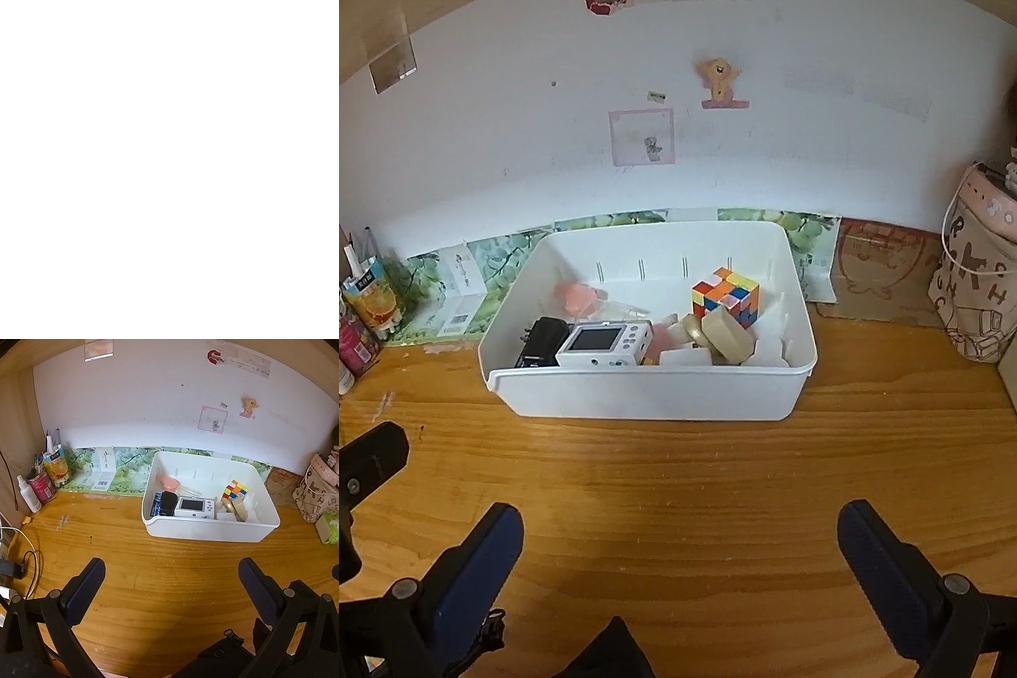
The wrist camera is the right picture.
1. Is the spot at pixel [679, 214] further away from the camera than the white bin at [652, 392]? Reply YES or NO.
YES
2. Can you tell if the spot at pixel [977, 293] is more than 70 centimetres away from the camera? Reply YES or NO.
NO
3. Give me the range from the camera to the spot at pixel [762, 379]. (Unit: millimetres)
I'd estimate 295 millimetres.
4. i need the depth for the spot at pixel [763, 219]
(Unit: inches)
The camera is 17.5 inches from the spot at pixel [763, 219].
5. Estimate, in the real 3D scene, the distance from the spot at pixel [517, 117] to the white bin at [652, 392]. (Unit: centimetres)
Approximately 35.9 centimetres.
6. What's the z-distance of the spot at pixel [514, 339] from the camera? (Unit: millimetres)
Looks like 390 millimetres.
